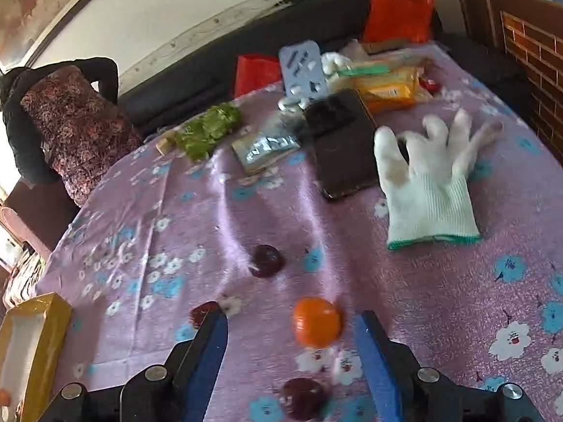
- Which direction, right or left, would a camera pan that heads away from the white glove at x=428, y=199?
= left
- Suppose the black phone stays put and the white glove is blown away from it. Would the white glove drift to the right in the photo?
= yes
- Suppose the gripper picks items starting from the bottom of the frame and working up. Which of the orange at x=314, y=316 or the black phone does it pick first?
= the orange
